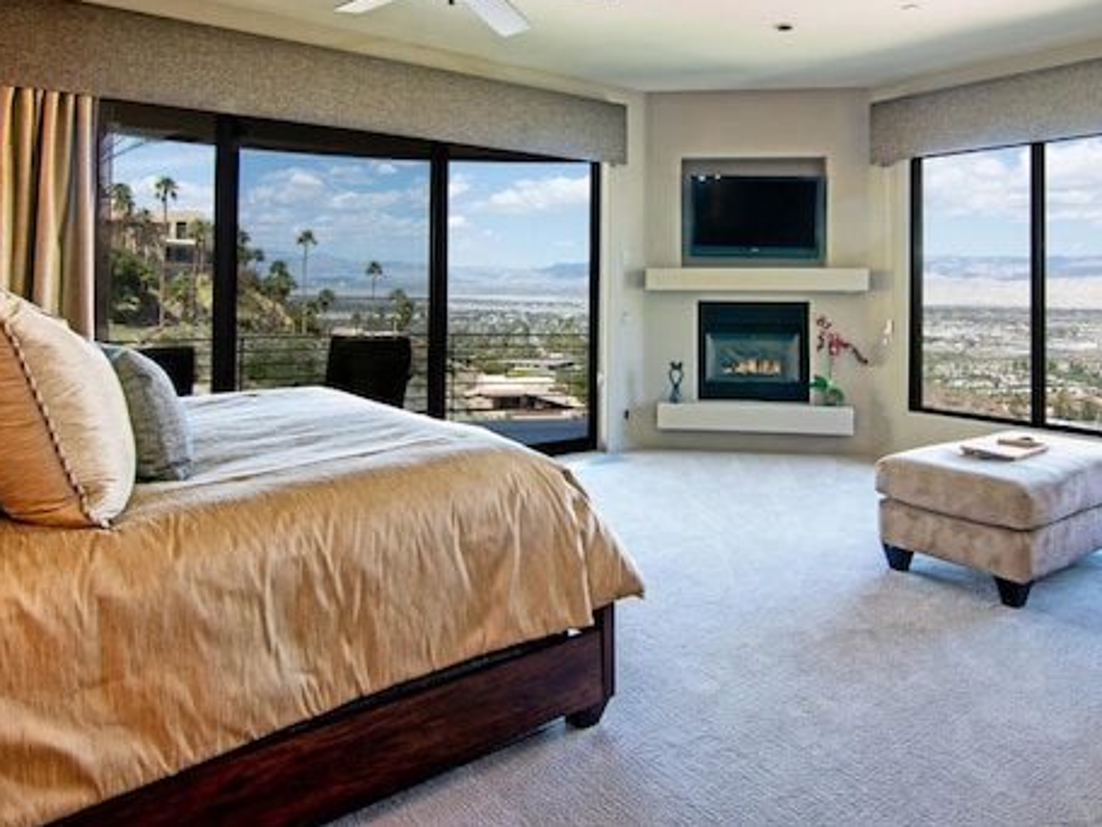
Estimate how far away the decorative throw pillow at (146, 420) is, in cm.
191.7
